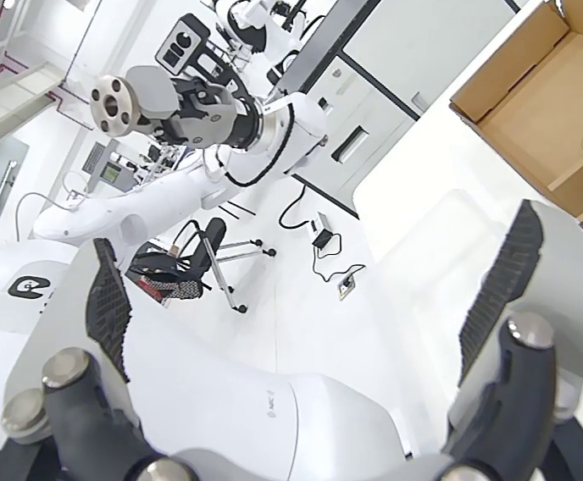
the hub @ (113, 102) distance from lens (centimetres) = 39
the surface at (559, 334) compared to the surface at (444, 271), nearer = surface at (559, 334)
closer one (the surface at (24, 162), the surface at (509, 163)) = surface at (509, 163)
the surface at (13, 145) range from camera (centimetres) = 589
d(the hub @ (113, 102), the surface at (24, 162)) (centimetres) = 678
